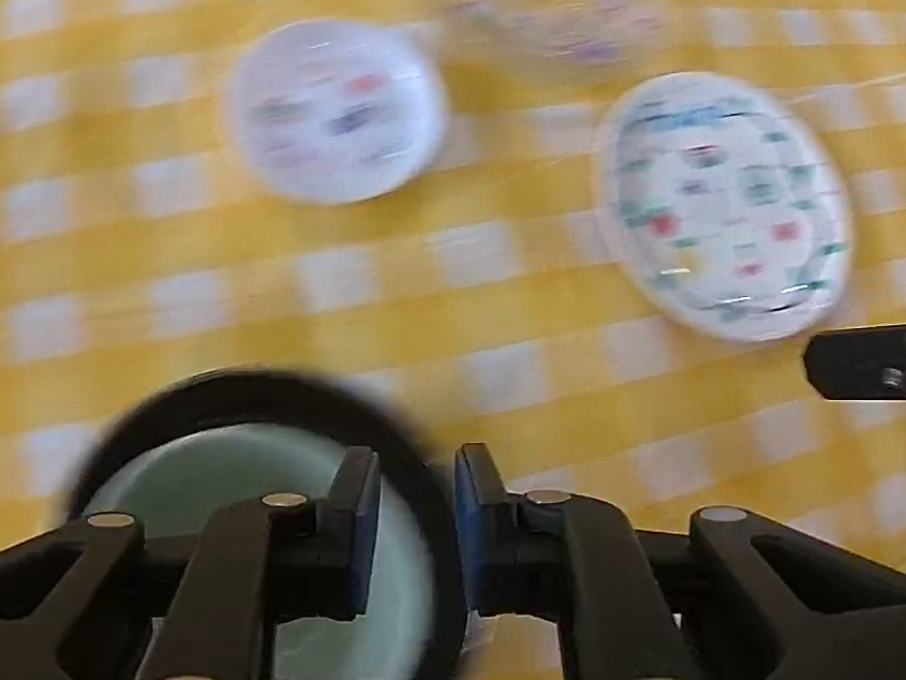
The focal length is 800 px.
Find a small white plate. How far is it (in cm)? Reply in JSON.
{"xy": [337, 126], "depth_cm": 36.7}
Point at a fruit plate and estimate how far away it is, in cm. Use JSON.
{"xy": [723, 204], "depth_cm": 38.9}
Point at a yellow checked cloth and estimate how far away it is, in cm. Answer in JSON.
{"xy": [14, 158], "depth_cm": 33.5}
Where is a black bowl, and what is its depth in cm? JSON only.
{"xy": [410, 459], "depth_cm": 22.9}
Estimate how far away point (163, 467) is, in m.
0.211
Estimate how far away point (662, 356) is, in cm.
36.0
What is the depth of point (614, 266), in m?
0.371
